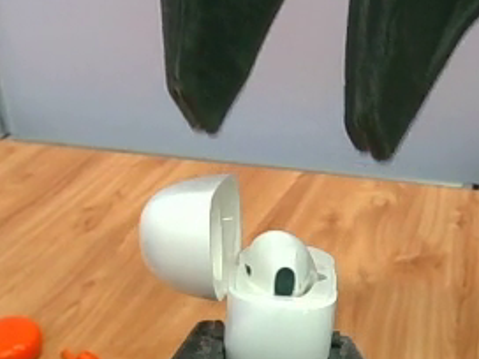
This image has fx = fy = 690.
### Find the true width of the white glossy earbud at (x=277, y=261).
1.4 cm

### The hinged white lid width?
[A] 3.3 cm
[B] 1.9 cm
[B] 1.9 cm

